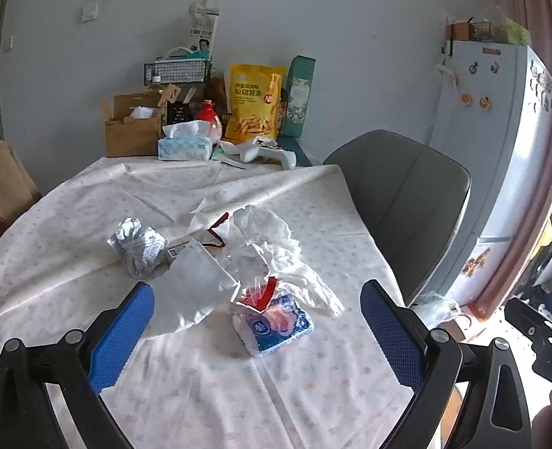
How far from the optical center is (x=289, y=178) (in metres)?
0.564

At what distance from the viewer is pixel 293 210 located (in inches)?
19.48

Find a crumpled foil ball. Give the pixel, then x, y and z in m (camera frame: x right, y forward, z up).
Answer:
[138,247], at (-0.170, 0.283, -0.030)

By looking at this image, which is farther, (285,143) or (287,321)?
(285,143)

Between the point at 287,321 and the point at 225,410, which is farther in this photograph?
the point at 287,321

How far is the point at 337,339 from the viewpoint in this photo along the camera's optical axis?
0.859 ft

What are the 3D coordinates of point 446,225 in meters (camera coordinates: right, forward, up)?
(0.366, 0.460, -0.007)

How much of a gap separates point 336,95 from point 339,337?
3.483ft

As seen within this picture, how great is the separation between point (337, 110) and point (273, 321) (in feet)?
3.499

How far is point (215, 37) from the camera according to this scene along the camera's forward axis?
84.8 centimetres

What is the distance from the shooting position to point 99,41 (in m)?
0.750

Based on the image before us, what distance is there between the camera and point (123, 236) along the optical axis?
0.923 ft

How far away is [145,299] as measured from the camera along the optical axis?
9.9 cm

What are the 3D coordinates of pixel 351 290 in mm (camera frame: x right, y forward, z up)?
(103, 330, -90)

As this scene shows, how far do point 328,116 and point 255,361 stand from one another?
43.00 inches

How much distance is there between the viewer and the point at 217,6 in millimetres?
766

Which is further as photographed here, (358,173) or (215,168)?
(358,173)

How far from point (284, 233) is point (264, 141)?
439 mm

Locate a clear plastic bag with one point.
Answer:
(200, 270)
